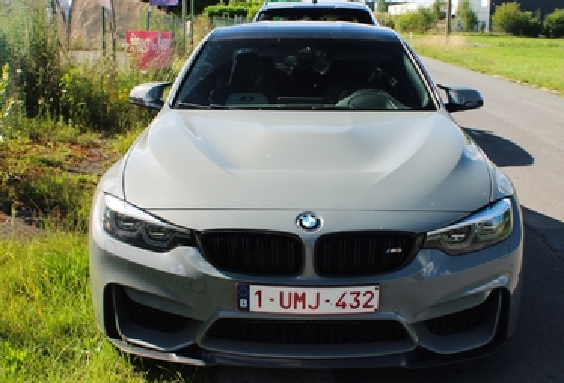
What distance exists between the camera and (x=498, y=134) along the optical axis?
10.9 metres

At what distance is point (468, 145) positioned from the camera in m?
3.97

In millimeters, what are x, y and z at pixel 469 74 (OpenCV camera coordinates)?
(5808, -3616, 24814)

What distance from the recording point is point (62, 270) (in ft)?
14.3

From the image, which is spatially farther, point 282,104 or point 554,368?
point 282,104

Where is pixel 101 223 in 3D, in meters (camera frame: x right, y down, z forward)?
(-0.75, 0.13, 3.33)

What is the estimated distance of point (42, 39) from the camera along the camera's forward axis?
30.4 ft

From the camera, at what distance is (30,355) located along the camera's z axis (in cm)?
343

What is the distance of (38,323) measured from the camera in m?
3.77

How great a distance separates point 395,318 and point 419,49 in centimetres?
4195

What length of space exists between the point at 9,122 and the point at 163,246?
557 cm

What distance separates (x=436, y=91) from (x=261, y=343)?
2.28 m

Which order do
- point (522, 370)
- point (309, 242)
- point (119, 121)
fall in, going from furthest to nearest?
point (119, 121) → point (522, 370) → point (309, 242)

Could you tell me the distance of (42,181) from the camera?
6315mm

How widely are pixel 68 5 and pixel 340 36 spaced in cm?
1689

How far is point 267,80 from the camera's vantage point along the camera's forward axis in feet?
16.4

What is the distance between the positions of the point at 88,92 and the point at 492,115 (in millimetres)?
6899

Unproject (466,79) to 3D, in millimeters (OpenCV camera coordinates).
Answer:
(5200, -3163, 22583)

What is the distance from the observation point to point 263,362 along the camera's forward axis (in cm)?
311

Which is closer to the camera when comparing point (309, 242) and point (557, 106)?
point (309, 242)

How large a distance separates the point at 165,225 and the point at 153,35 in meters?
10.7

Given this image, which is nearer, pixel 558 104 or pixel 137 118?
pixel 137 118

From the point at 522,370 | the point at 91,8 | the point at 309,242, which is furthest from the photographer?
the point at 91,8
